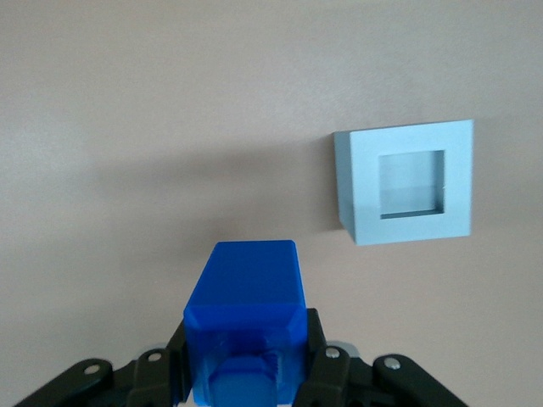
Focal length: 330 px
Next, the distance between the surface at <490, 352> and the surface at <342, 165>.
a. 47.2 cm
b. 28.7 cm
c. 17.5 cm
b
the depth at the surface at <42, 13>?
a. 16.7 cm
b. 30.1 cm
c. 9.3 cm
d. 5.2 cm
b
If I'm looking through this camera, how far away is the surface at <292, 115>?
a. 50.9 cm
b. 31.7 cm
b
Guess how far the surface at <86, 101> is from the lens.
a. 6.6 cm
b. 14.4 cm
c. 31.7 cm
c
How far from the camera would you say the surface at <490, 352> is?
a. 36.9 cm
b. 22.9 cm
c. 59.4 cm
a
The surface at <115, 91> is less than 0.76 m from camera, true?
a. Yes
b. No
a
